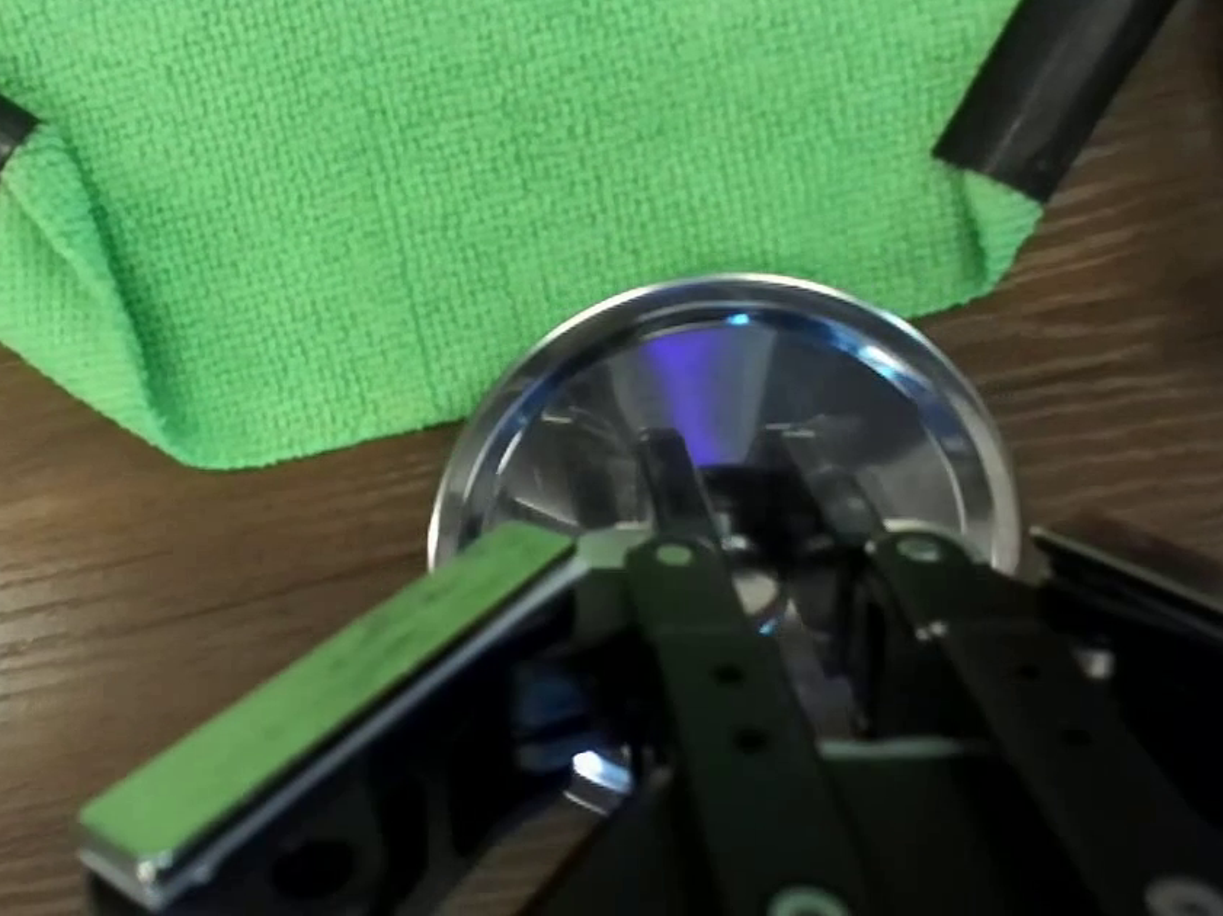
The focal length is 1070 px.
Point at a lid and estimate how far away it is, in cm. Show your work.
Pixel: (720, 358)
Opposite edges: (468, 420), (993, 424)
Apparent size = √((993 − 468)² + (424 − 420)²) = 525 px
Physical size ≈ 8.5 cm
Depth = focal length × physical size ÷ apparent size = 1070 × 8.5 ÷ 525 = 17.3 cm
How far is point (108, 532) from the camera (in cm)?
19.4
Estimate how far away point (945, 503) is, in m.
0.175
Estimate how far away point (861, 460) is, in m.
0.174
